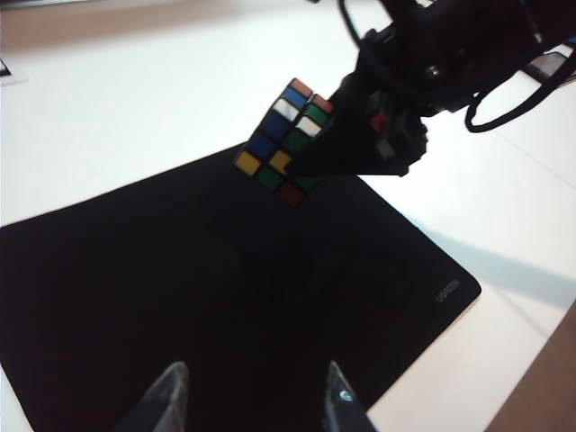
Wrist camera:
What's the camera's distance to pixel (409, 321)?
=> Estimated at 14.2 inches.
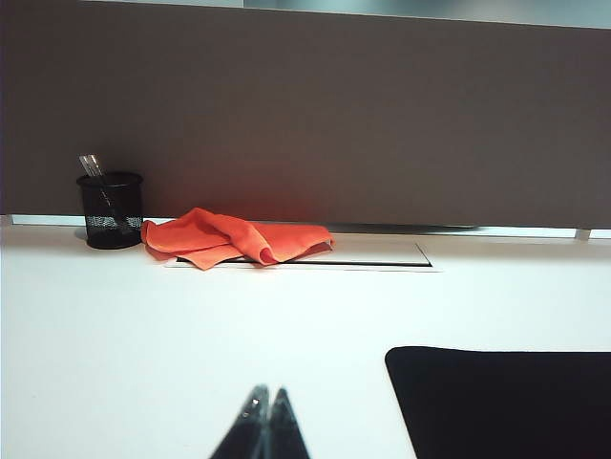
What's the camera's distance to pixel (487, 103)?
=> Estimated at 26.5 inches.
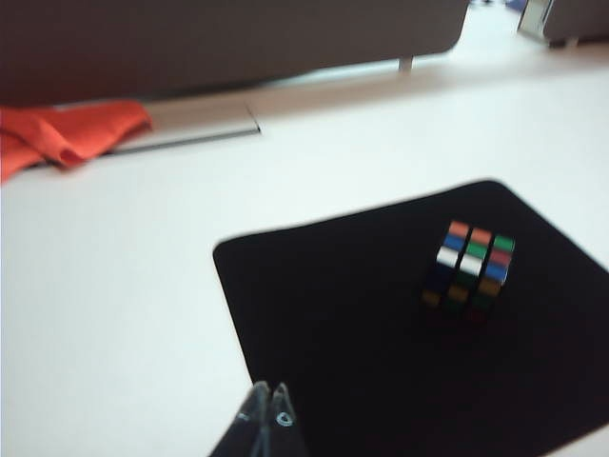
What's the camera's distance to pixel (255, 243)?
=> Estimated at 17.6 inches.
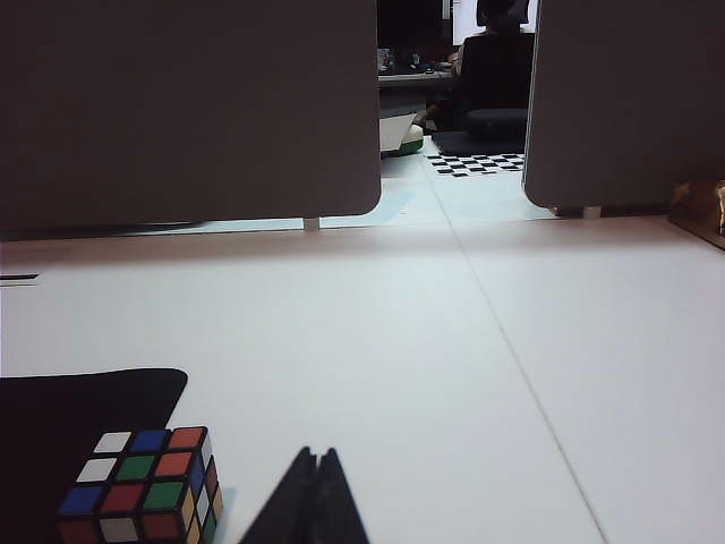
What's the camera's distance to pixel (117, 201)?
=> Estimated at 27.9 inches.
